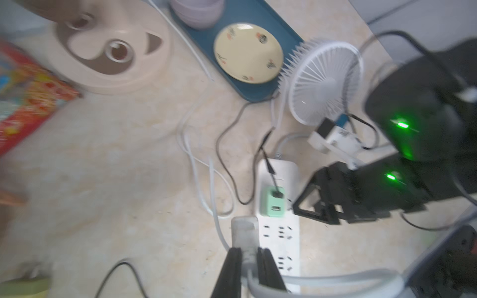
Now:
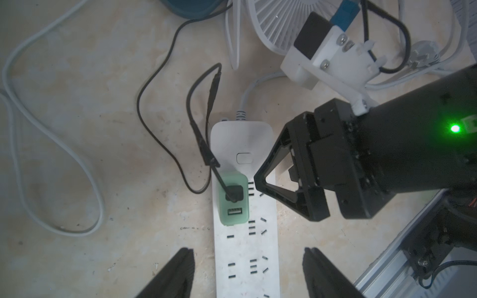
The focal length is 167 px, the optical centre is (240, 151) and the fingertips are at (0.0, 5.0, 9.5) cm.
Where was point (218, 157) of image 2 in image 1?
[262, 179]
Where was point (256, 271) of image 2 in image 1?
[282, 267]
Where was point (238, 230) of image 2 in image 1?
[271, 231]
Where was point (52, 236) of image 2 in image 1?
[152, 216]
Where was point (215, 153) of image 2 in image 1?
[261, 176]
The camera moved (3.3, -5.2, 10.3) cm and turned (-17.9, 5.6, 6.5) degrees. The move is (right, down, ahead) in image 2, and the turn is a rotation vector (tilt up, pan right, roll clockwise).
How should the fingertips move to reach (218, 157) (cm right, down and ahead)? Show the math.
Match in image 1: (262, 179)
Lens distortion: small, but non-square pixels can throw off triangulation
Estimated depth ≈ 17.2 cm
Right of the camera = (x - centre x) · depth / focal length = (218 - 240) · 17.2 / 167 = -2.3 cm
Down from the camera = (y - centre y) · depth / focal length = (157 - 151) · 17.2 / 167 = 0.6 cm
Offset = (right, down, depth) - fingertips = (-2.3, 0.6, 17.2) - (0.0, 5.0, 9.5) = (-2.3, -4.4, 7.7) cm
Between the fingers? no
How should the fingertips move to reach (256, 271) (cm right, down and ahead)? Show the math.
Match in image 1: (282, 267)
Lens distortion: small
Without the rotation = (282, 267) rotated by (17.9, -5.6, -6.5) degrees = (269, 197)
Shift in y = 197 - 271 = -74 px
Pixels from centre = 197 - 151 = 46 px
Depth = (focal length · move down - pixels from centre · move ahead) / shift = (167 · (-5.2) - 46 · 10.3) / (-74) = (-868.4 - 473.8) / (-74) = -1342.2 / (-74) = 18.1 cm
Right of the camera ≈ 1.7 cm
Down from the camera ≈ 12.2 cm
Offset = (right, down, depth) - fingertips = (1.7, 12.2, 18.1) - (0.0, 5.0, 9.5) = (1.7, 7.2, 8.6) cm
Between the fingers? no
